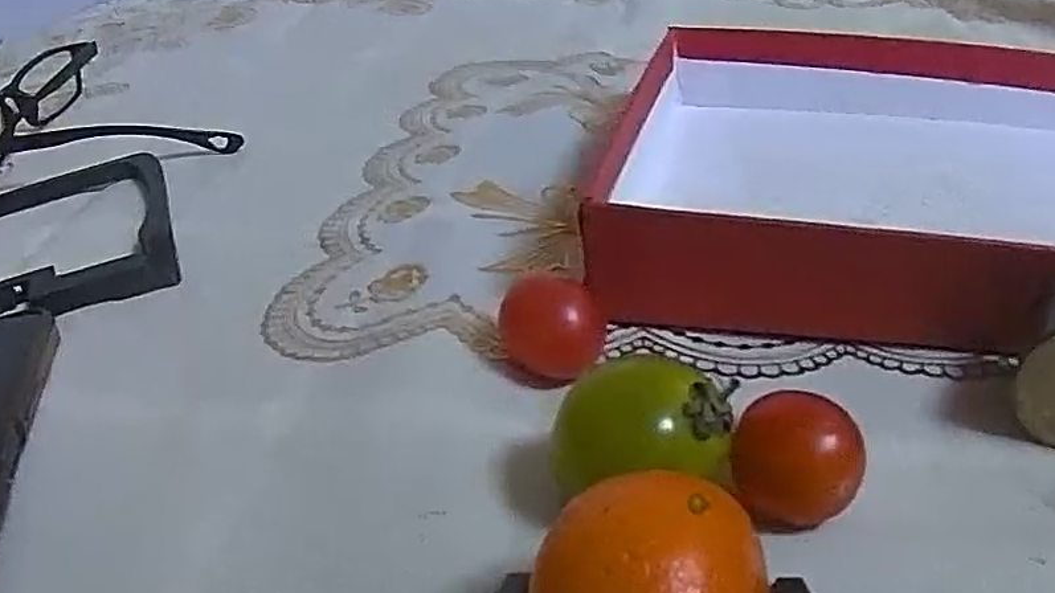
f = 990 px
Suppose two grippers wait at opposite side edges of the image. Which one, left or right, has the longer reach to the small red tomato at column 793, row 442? left
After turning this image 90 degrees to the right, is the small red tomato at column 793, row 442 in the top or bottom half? bottom
